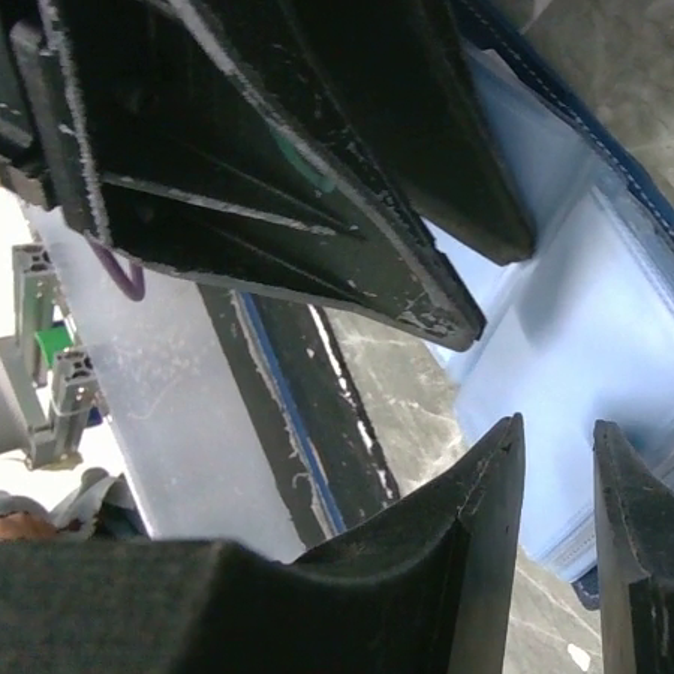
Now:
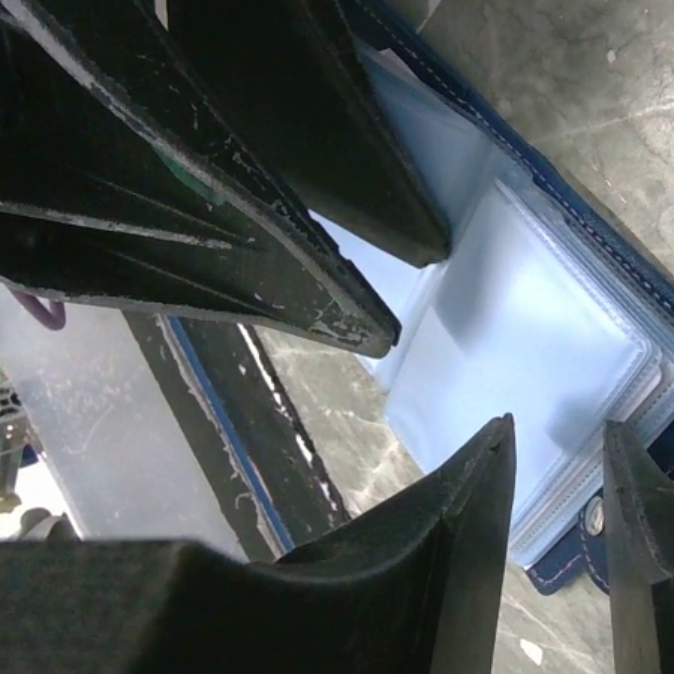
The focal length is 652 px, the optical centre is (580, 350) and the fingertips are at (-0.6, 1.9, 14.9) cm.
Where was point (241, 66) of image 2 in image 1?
[351, 59]
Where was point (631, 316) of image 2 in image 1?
out of view
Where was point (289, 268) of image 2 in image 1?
[387, 258]
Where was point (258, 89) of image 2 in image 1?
[365, 82]
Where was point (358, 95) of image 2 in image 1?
[460, 92]
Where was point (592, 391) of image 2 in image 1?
[661, 407]
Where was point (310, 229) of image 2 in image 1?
[411, 221]
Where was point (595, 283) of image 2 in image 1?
out of view
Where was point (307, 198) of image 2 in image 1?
[406, 190]
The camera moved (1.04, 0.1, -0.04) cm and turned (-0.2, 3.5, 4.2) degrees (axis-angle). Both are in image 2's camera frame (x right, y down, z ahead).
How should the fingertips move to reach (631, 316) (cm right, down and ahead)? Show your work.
In image 1: out of view, so can't triangulate
Estimated depth ≈ 14.1 cm
Right of the camera = (x − centre x) × depth / focal length = (631 − 580) × 14.1 / 652 = 1.1 cm
Down from the camera = (y − centre y) × depth / focal length = (316 − 350) × 14.1 / 652 = -0.7 cm
Offset = (right, down, depth) − fingertips = (1.1, -0.7, 14.1) − (-0.6, 1.9, 14.9) = (1.7, -2.6, -0.8) cm
Between the fingers? no
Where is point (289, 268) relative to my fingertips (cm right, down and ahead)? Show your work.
In image 1: (387, 258)
Lens distortion: small
Without the rotation = (387, 258) rotated by (0.2, -3.5, -4.2) degrees = (336, 270)
Shift in x = 336 − 289 = 47 px
Pixels from centre = 336 − 580 = -244 px
Depth = (focal length × move right − pixels from centre × move ahead) / shift = (652 × 1.04 − (-244) × (-0.04)) / 47 = (678.08 − 9.76) / 47 = 668.32 / 47 = 14.2 cm
Right of the camera = (x − centre x) × depth / focal length = (289 − 580) × 14.2 / 652 = -6.3 cm
Down from the camera = (y − centre y) × depth / focal length = (268 − 350) × 14.2 / 652 = -1.8 cm
Offset = (right, down, depth) − fingertips = (-6.3, -1.8, 14.2) − (-0.6, 1.9, 14.9) = (-5.7, -3.7, -0.7) cm
Between the fingers? no
